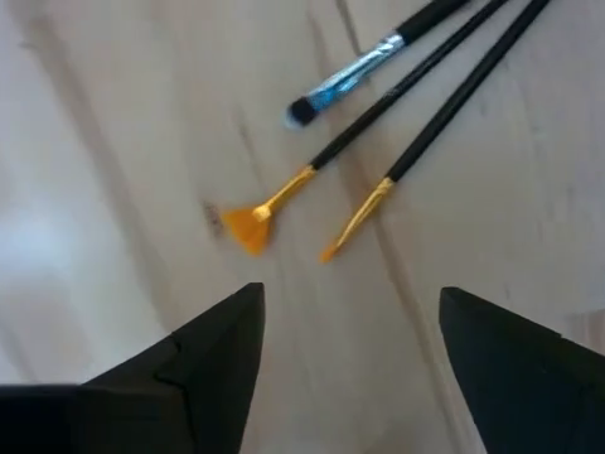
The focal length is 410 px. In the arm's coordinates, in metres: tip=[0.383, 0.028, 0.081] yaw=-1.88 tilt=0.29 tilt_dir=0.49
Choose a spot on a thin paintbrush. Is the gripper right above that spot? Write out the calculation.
Thin paintbrush: at (518, 27)
Spot straight below the gripper: (374, 252)
Gap right in the image ≈ 0.051 m
Gap up in the image ≈ 0.086 m
Image right, in the arm's axes = (cos(yaw), sin(yaw)) = (cos(-1.88), sin(-1.88)) = (-0.304, -0.953)
Image up, in the arm's axes = (-sin(yaw), cos(yaw)) = (0.953, -0.304)
Move = gap right × image right + gap up × image up = 0.051 × (-0.304, -0.953) + 0.086 × (0.953, -0.304) = (0.066, -0.075) m
Goal = tip + move = (0.383, 0.028) + (0.066, -0.075) = (0.449, -0.047) m
Distance to move = √(0.066² + (-0.075)²) = 0.100 m
Lined up (within 0.02 m)? 0.100 ≥ 0.02, so no
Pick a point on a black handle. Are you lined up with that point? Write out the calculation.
Black handle: at (411, 35)
Spot straight below the gripper: (374, 252)
Gap right in the image ≈ 0.014 m
Gap up in the image ≈ 0.084 m
Image right, in the arm's axes = (cos(yaw), sin(yaw)) = (cos(-1.88), sin(-1.88)) = (-0.304, -0.953)
Image up, in the arm's axes = (-sin(yaw), cos(yaw)) = (0.953, -0.304)
Move = gap right × image right + gap up × image up = 0.014 × (-0.304, -0.953) + 0.084 × (0.953, -0.304) = (0.076, -0.039) m
Goal = tip + move = (0.383, 0.028) + (0.076, -0.039) = (0.459, -0.011) m
Distance to move = √(0.076² + (-0.039)²) = 0.085 m
Lined up (within 0.02 m)? 0.085 ≥ 0.02, so no
